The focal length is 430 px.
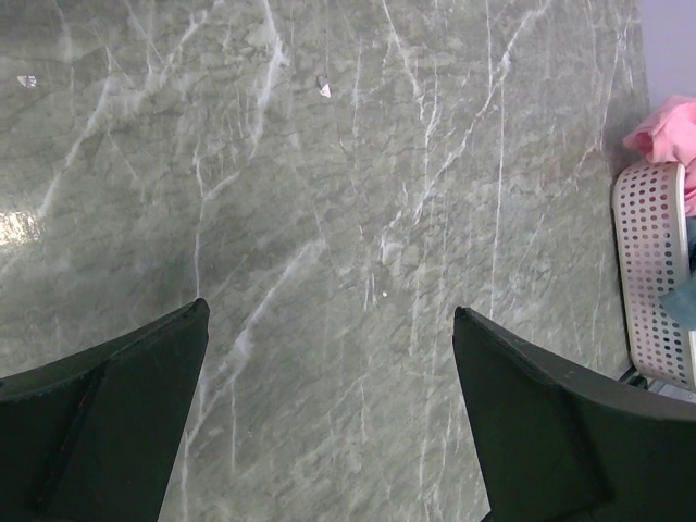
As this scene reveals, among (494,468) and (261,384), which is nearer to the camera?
(494,468)

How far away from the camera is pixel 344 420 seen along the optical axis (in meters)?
0.318

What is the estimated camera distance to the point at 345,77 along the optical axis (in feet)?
1.040

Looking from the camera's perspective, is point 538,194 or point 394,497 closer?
point 394,497

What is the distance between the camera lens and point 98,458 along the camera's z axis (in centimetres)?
8.6

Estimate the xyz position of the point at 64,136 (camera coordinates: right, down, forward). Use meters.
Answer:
(-0.145, -0.065, 0.216)

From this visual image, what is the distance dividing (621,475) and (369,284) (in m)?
0.273

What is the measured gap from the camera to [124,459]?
9.5cm

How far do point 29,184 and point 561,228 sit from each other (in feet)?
1.639

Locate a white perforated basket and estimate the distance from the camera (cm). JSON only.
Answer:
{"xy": [653, 272], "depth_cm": 53.1}

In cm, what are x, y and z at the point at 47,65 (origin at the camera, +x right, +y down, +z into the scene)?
(-15.0, -10.0, 21.2)

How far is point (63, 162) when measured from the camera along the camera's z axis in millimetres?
216

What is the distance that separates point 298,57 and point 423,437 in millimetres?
319

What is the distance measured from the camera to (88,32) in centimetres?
22.2

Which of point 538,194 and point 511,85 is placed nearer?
point 511,85

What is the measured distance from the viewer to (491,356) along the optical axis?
0.112m

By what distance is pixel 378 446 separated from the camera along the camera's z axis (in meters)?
0.338

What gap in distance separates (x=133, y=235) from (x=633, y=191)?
0.573 meters
